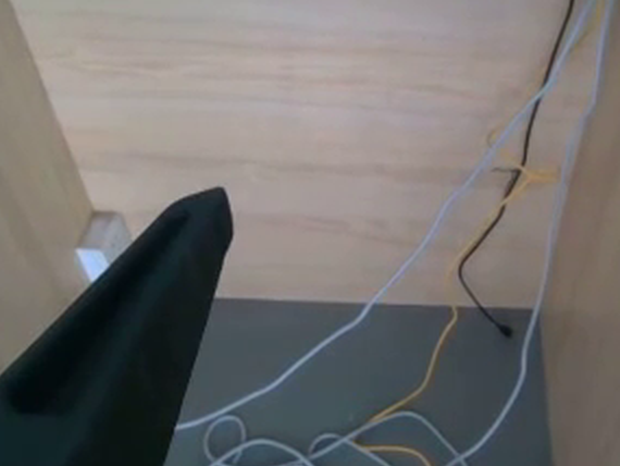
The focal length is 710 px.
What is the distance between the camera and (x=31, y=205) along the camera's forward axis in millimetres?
1009

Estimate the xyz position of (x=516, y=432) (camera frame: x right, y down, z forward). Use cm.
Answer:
(31.2, 30.4, 106.9)

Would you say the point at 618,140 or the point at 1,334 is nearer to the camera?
the point at 618,140

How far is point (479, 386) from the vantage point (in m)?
1.120

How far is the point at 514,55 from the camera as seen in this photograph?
0.880 meters

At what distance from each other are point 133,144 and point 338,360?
1.455 ft

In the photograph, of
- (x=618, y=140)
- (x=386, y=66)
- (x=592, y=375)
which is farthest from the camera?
(x=386, y=66)

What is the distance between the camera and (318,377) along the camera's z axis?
1.166 meters

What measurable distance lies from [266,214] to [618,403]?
0.609 m

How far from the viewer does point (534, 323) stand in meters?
1.171

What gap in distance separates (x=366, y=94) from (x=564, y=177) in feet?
0.989

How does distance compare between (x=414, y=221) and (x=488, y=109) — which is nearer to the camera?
(x=488, y=109)

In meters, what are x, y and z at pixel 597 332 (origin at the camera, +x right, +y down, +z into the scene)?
(0.339, 0.119, 0.820)

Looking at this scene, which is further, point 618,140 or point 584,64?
point 584,64

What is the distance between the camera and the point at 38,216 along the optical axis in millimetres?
1027

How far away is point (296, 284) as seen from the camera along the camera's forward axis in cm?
125.1

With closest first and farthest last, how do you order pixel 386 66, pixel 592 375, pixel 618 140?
pixel 618 140
pixel 592 375
pixel 386 66

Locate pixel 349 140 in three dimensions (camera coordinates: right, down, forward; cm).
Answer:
(5.7, -12.6, 102.1)

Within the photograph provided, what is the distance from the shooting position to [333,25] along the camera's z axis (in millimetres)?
900

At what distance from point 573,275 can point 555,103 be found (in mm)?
233

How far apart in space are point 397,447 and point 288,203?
39.7cm

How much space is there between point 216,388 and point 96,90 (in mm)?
469

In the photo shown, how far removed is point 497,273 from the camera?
1.151 m
